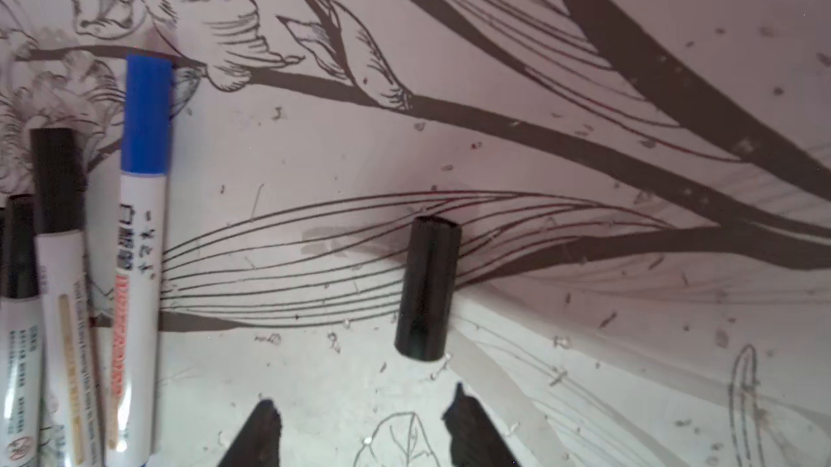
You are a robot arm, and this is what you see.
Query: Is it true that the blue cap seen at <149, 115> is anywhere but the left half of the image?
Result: no
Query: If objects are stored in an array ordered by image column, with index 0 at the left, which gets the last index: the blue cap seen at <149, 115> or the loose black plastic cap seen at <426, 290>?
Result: the loose black plastic cap
